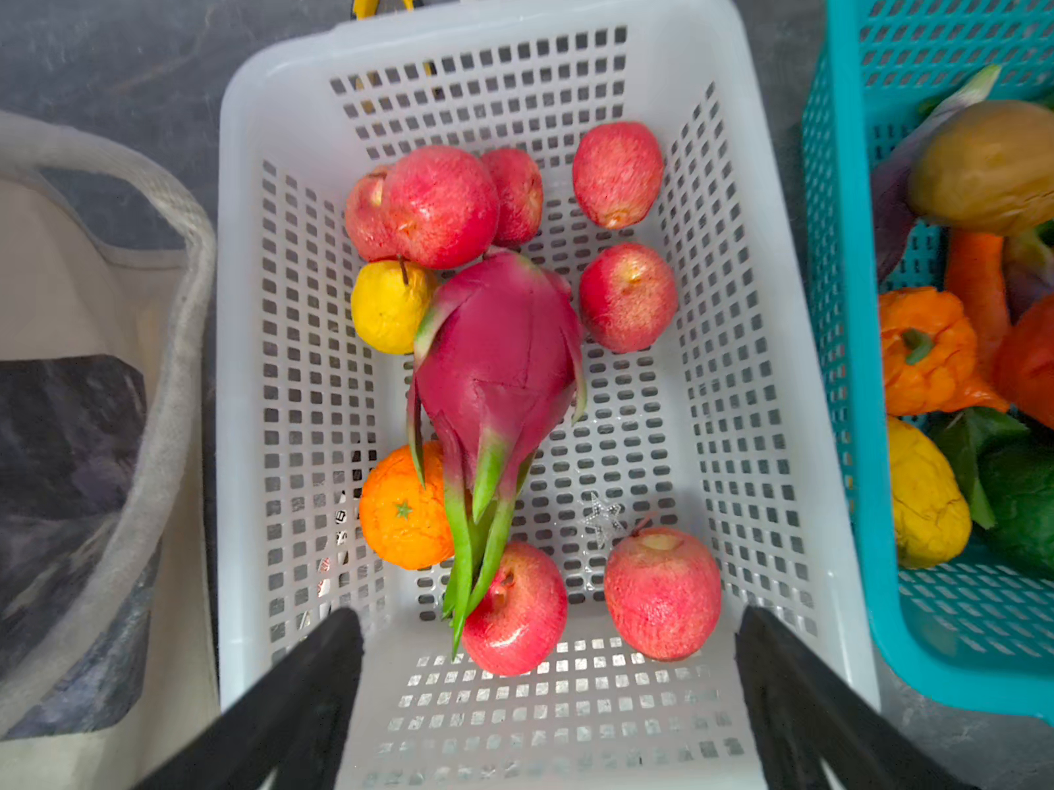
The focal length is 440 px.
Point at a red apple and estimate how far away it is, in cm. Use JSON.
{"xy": [516, 616], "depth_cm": 21.6}
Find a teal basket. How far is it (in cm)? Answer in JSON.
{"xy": [847, 382], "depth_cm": 19.1}
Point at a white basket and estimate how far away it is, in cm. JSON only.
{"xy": [771, 410], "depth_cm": 20.3}
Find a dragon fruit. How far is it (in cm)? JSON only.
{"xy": [498, 356], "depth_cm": 21.0}
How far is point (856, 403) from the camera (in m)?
0.184
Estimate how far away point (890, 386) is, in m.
0.234
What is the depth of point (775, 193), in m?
0.198
